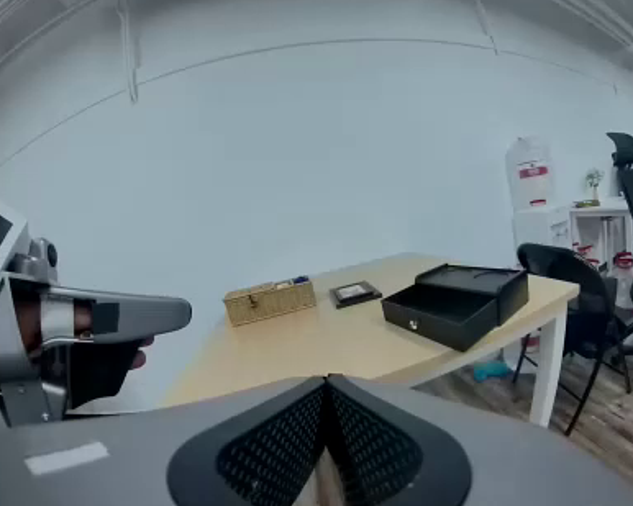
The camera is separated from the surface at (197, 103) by 1.2 metres.
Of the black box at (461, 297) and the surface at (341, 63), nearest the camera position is the black box at (461, 297).
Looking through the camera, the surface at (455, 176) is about 1.4 metres away.
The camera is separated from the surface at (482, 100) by 1.4 metres.
